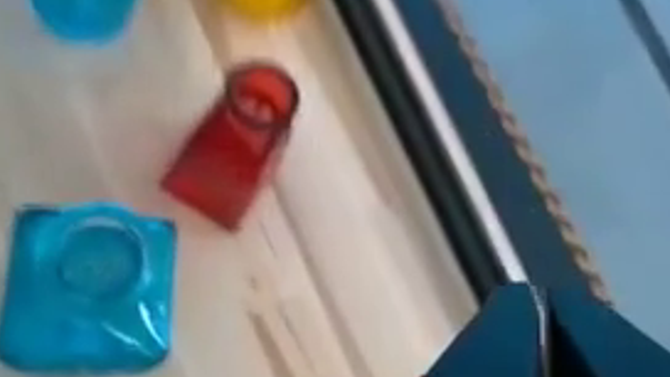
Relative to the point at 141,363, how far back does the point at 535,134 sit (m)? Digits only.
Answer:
1.332
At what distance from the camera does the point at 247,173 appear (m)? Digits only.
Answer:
0.432
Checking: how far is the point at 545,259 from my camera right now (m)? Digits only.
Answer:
1.570
